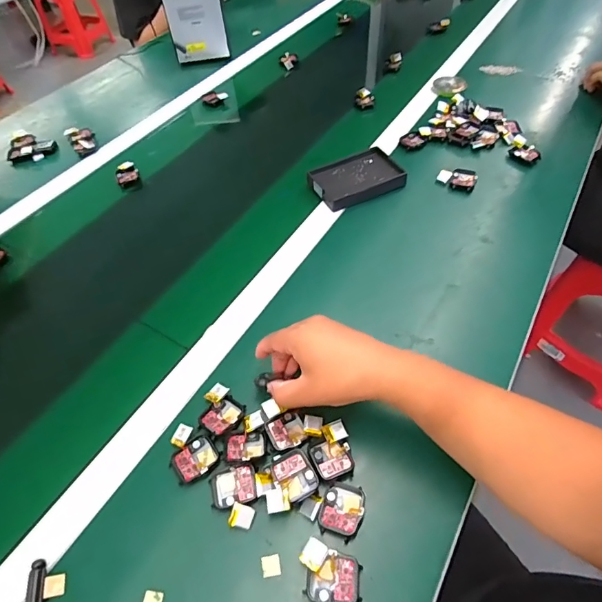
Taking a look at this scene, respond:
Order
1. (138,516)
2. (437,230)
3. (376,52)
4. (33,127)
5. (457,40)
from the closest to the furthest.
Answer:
(138,516)
(437,230)
(33,127)
(457,40)
(376,52)

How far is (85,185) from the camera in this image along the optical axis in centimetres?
71.3

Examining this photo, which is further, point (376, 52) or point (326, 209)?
point (376, 52)

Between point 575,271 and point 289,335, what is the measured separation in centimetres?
98.3

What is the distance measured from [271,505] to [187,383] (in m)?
0.17

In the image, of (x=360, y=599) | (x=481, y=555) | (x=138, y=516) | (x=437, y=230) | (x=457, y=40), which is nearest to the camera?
(x=360, y=599)

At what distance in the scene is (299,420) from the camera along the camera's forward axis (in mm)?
450

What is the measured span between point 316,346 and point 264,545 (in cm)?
18.5

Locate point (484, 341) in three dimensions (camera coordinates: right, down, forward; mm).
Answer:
(223, 49, 515)

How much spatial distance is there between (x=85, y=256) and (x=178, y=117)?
0.35 m

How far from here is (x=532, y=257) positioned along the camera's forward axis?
1.882ft

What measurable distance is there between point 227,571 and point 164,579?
5.5 centimetres

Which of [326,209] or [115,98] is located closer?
[326,209]

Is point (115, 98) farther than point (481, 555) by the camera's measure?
Yes

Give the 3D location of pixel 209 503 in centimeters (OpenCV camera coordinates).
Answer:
(-8.7, 19.2, 40.2)

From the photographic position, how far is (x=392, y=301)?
0.57 meters

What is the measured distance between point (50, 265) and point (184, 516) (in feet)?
1.56

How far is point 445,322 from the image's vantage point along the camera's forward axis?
1.775 feet

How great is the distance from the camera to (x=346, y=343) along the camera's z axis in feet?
1.30

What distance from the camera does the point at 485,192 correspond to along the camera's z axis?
0.67 m

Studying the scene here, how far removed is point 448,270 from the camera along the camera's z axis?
596 mm

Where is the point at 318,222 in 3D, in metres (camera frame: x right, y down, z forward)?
(0.026, -0.119, 0.638)

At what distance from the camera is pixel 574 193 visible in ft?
2.19
